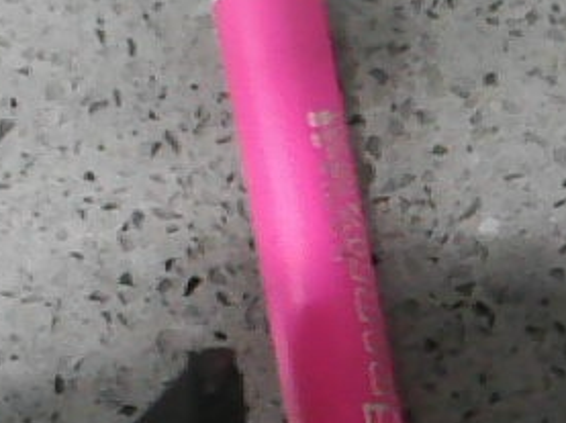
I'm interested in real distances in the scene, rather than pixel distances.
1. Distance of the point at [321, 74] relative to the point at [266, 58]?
8 mm
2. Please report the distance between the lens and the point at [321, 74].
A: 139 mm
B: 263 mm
A
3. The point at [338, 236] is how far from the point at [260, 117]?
19 mm
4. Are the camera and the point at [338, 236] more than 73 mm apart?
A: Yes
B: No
A
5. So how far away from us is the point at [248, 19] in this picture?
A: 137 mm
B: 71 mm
A
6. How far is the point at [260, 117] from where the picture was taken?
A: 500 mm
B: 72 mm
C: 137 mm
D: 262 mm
C
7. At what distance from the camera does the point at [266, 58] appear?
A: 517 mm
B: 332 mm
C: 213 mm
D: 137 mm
D
